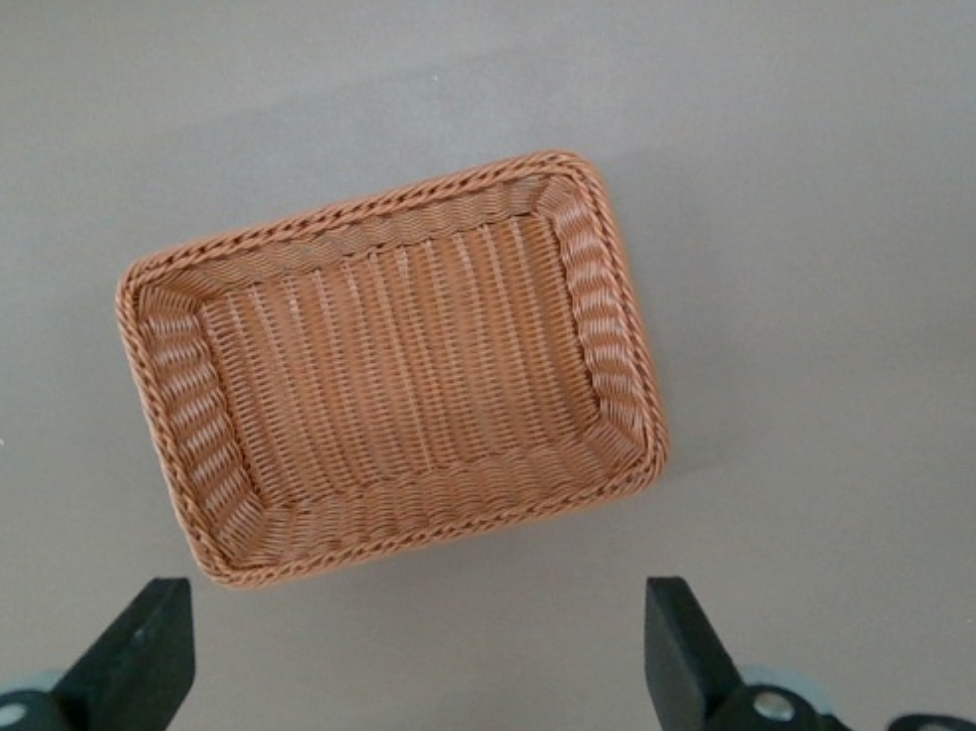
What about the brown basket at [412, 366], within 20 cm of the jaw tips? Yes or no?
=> no
